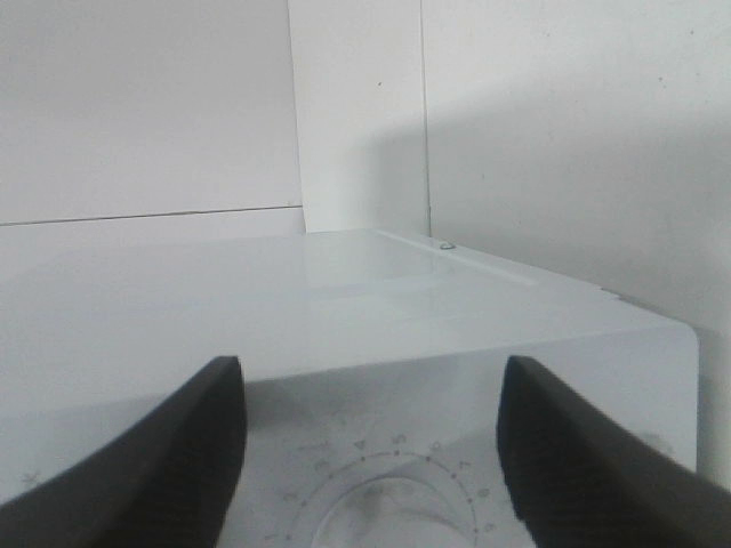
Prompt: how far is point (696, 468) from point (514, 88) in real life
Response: 7.2 inches

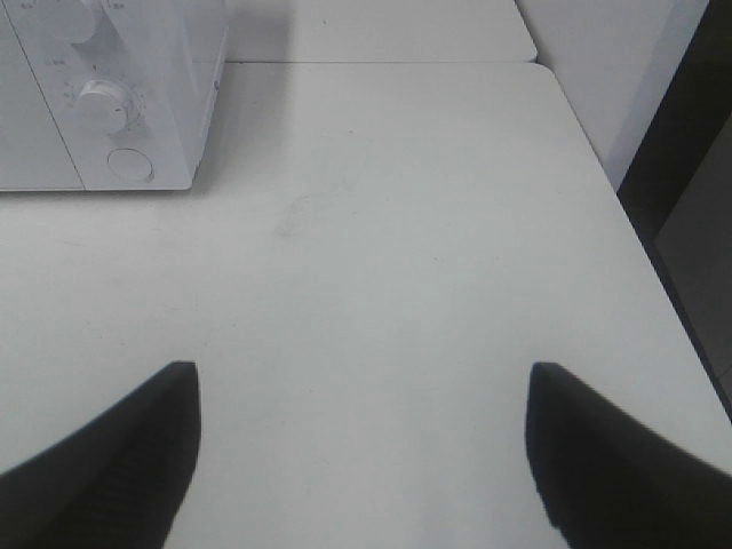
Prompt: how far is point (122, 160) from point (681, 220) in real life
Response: 49.3 inches

